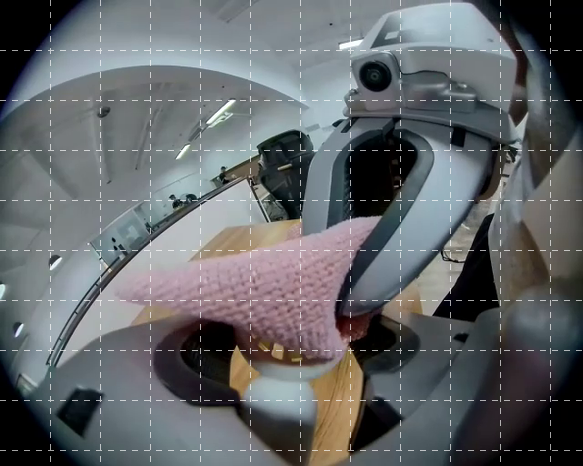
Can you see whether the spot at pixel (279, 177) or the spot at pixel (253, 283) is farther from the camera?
spot at pixel (279, 177)
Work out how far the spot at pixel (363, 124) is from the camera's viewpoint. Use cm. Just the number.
8
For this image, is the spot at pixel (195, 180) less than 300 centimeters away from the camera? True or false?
False
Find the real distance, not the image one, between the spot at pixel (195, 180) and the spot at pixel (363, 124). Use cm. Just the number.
694
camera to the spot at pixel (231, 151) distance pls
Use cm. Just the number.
422
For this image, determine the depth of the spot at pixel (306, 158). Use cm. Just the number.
73
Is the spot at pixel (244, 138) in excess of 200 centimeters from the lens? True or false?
True
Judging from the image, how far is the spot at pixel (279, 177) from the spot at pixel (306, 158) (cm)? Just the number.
22
